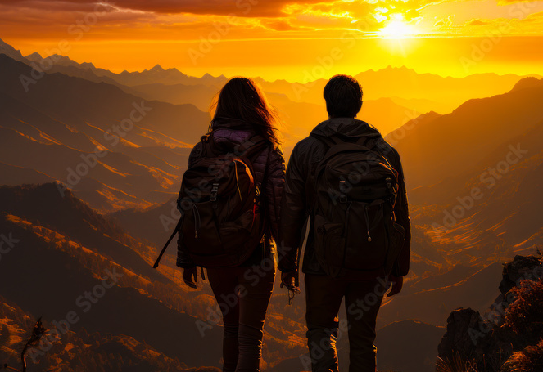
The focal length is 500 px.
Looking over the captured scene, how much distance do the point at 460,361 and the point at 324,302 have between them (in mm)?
6588

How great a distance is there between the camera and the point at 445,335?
62.6ft

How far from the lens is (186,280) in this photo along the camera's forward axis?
4.93 m

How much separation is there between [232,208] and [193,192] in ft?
1.23

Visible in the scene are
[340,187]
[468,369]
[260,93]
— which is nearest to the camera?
[340,187]

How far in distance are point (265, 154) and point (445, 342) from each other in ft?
54.2

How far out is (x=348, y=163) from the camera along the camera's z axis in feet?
13.5

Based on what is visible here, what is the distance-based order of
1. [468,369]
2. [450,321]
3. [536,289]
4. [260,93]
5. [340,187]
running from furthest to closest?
[450,321] → [468,369] → [536,289] → [260,93] → [340,187]

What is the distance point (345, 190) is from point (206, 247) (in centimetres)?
130

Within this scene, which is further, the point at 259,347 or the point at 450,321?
the point at 450,321

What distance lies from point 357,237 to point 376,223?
19 centimetres

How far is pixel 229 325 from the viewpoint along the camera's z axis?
484cm

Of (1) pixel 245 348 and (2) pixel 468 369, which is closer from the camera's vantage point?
(1) pixel 245 348

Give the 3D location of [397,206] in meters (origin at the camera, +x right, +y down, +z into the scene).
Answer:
(1.11, 0.18, 4.35)

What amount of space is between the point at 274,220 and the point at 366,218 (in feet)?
3.18

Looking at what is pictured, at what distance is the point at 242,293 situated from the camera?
4.52 meters

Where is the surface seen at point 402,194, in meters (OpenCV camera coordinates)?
(1.17, 0.07, 4.42)

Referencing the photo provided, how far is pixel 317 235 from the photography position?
4111 millimetres

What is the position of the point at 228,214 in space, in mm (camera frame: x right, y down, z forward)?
(-371, 252, 4356)

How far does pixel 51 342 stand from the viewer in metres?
4.65

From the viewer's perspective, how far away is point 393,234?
4120 mm

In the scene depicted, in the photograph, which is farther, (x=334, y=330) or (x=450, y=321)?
(x=450, y=321)

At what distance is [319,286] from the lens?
4248 mm
